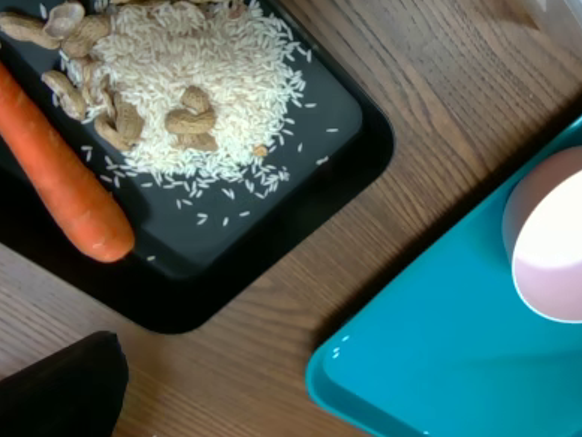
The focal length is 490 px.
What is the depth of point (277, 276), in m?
0.330
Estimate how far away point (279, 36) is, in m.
0.253
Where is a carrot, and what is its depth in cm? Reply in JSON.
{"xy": [78, 201], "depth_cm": 25.6}
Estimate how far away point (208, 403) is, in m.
0.378
